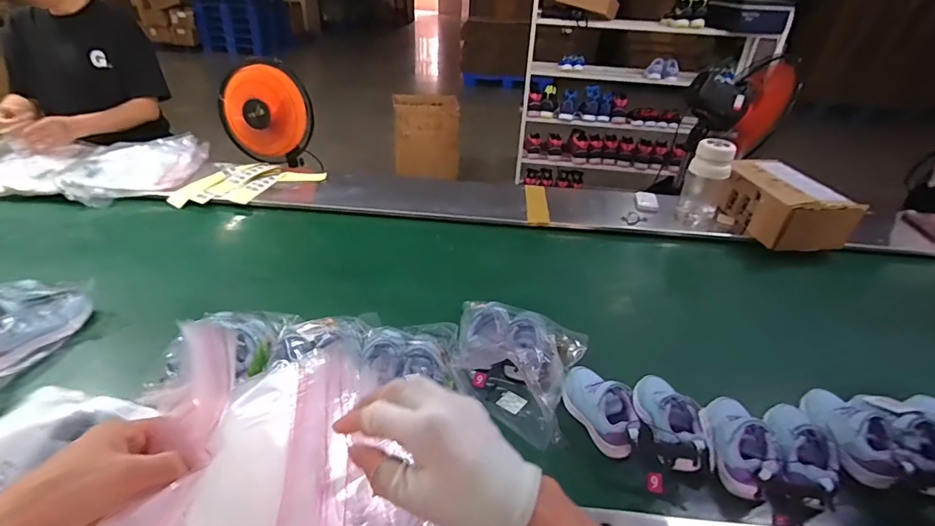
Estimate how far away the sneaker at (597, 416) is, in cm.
70.3
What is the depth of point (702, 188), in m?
1.195
